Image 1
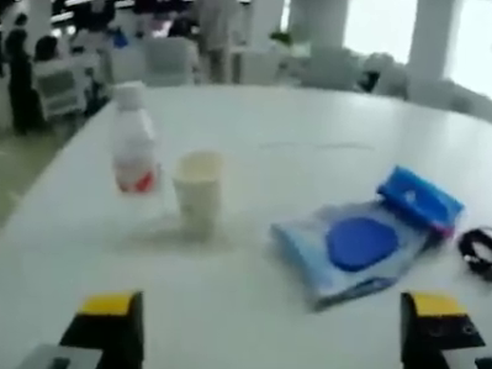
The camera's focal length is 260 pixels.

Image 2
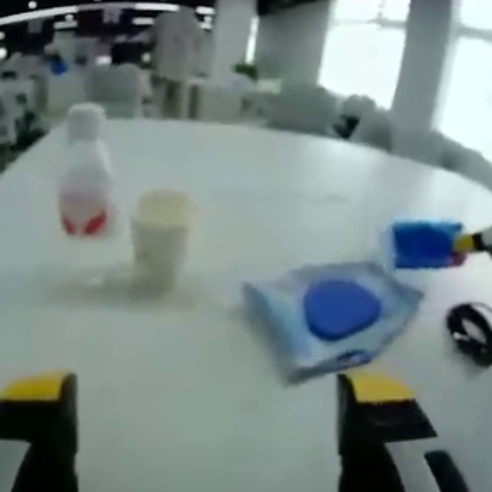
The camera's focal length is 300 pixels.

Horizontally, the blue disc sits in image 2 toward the right.
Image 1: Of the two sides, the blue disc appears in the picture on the right.
